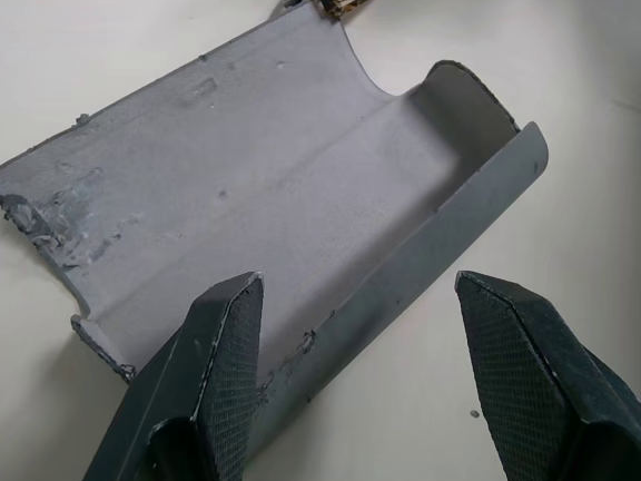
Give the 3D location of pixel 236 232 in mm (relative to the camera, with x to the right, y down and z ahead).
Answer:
(-30, -3, 157)

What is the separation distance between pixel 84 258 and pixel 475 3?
24.1 centimetres

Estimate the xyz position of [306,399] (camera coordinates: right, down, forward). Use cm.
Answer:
(-0.4, 4.1, 11.3)

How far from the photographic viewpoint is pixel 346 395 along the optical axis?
5.29 inches

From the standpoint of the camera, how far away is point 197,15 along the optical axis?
0.220 metres

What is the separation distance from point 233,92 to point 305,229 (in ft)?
0.220

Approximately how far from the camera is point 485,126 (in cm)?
17.0

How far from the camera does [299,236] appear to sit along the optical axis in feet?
0.529

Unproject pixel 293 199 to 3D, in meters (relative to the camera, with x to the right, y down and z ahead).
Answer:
(-0.010, -0.015, 0.168)

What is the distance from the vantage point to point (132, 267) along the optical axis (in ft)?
0.484

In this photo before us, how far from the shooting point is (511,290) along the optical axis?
8.4 centimetres

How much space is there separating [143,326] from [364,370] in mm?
72

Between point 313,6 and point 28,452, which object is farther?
point 313,6

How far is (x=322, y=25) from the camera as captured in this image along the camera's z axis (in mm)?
208

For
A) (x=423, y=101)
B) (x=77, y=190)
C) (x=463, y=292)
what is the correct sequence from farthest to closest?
(x=423, y=101) → (x=77, y=190) → (x=463, y=292)

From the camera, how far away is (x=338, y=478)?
12.3cm

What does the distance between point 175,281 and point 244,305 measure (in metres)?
0.061

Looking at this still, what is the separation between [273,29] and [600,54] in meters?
0.177

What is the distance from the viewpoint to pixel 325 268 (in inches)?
6.15

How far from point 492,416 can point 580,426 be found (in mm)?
31

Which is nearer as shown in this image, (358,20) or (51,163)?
(51,163)

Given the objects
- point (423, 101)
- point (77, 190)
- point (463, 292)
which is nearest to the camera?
point (463, 292)

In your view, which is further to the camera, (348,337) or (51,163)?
(51,163)
